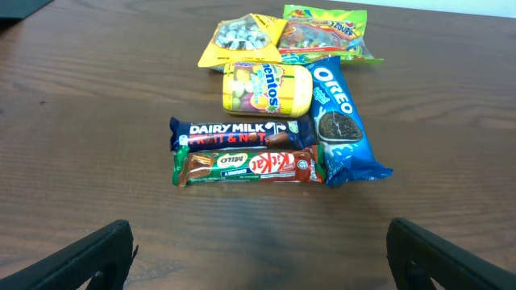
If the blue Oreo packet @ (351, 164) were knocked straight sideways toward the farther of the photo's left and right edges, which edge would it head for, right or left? left
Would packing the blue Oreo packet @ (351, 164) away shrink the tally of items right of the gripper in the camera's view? yes
